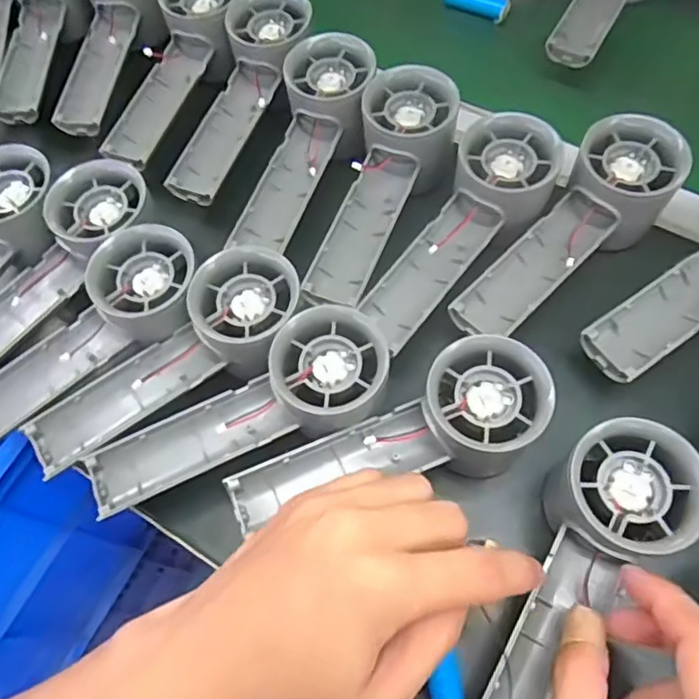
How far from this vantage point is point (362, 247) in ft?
1.163

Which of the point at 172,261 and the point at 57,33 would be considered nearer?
the point at 172,261

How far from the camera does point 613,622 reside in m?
0.238

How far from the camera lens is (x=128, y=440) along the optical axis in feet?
0.985

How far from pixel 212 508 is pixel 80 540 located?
336 mm

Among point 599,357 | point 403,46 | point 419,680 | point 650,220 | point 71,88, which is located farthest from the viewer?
point 403,46

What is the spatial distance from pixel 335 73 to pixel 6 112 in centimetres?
22.8

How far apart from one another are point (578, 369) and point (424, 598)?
0.195 m

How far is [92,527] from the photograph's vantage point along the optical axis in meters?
0.574

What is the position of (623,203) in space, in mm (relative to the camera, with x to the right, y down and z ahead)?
(151, -81, 327)

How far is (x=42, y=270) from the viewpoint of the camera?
1.140ft

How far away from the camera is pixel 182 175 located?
1.222ft

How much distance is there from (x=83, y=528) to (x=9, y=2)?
1.462 feet

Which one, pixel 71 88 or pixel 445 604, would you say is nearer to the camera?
pixel 445 604

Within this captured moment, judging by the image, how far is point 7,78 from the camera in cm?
41.7

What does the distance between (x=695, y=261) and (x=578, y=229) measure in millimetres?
64

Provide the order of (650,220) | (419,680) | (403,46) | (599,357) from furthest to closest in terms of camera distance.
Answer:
(403,46), (650,220), (599,357), (419,680)

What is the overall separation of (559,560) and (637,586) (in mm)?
47

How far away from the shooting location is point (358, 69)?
14.69 inches

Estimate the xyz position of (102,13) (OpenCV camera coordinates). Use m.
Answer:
(-0.180, -0.245, 0.431)

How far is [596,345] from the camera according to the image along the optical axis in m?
0.311

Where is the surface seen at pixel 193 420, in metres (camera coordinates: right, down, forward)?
(-0.081, 0.037, 0.307)

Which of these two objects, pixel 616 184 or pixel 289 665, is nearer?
pixel 289 665
